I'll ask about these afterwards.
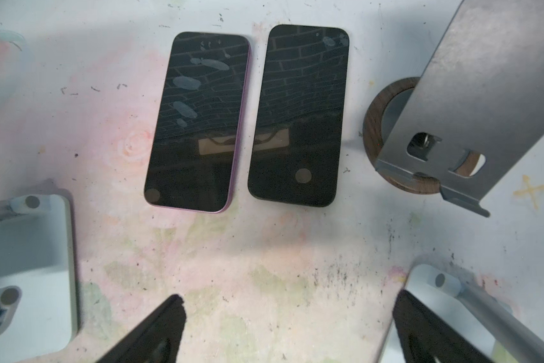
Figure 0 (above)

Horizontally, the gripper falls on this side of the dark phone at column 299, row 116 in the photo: left
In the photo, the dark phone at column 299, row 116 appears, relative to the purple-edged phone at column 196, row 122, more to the right.
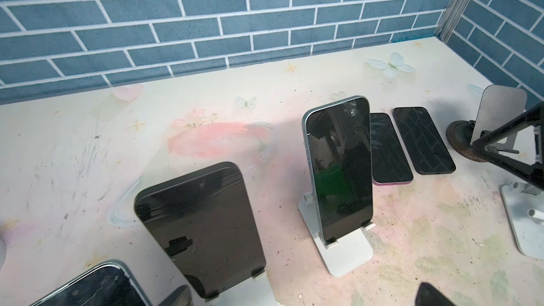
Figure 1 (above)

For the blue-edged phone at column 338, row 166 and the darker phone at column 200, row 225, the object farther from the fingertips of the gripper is the blue-edged phone.
